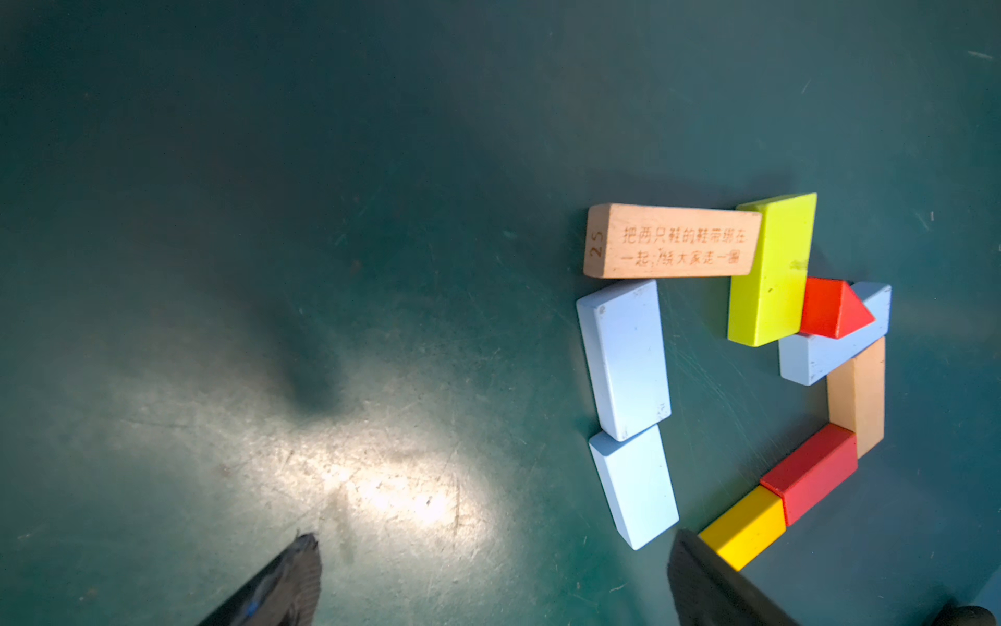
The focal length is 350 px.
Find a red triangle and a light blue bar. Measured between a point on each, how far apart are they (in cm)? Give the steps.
Red triangle: at (829, 309), depth ≈ 15.5 cm
Light blue bar: at (634, 485), depth ≈ 16.1 cm
Offset across the image ≈ 11.4 cm
Depth offset = 16.1 - 15.5 = 0.6 cm
Distance = sqrt(offset across the image^2 + depth offset^2) = sqrt(11.4^2 + 0.6^2) = 11.4 cm
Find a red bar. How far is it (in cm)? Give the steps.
Position in the image: (812, 471)
Opposite edges: (781, 498), (856, 436)
Apparent size = sqrt((856 - 781)^2 + (498 - 436)^2) = 97 px
Actual size ≈ 5.9 cm
Depth = focal length * actual size / apparent size = 350 * 5.9 / 97 = 21.3 cm
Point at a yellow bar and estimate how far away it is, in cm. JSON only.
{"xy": [744, 526], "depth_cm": 19.8}
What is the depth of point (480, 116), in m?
0.115
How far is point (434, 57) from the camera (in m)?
0.107
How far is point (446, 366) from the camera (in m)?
0.133
